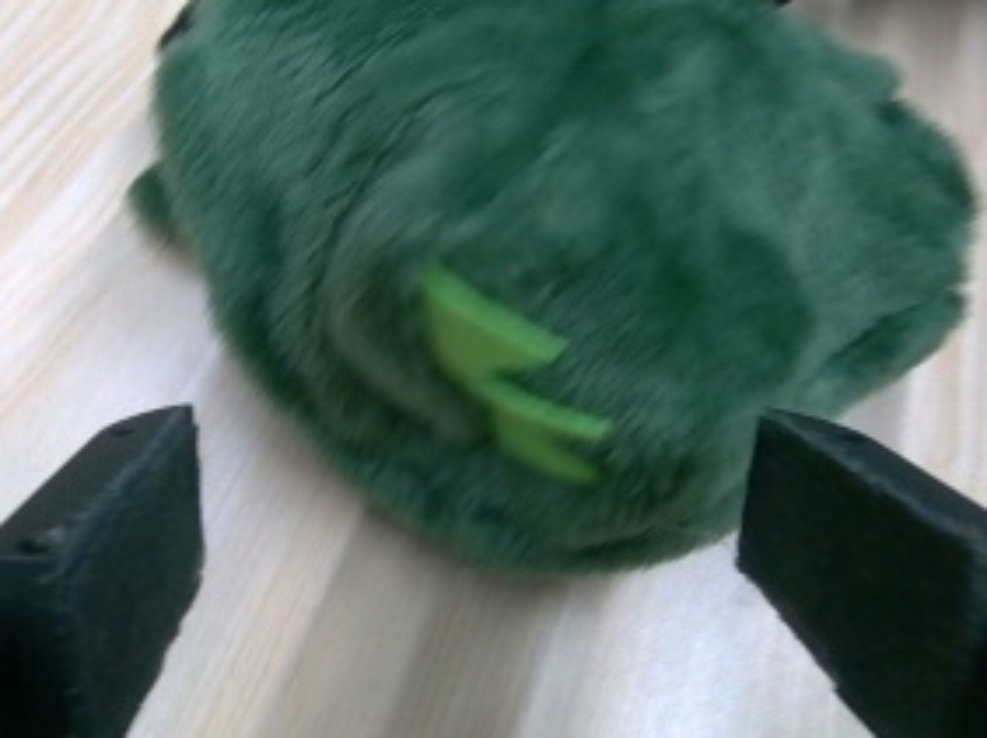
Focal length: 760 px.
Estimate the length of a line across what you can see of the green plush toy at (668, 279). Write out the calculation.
Real size: about 13.9 cm
Edges: (211, 279), (960, 279)
Size in pixels = 960 - 211 = 749 px
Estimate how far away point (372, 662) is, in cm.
13.9
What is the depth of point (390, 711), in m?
0.135
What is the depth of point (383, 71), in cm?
12.5
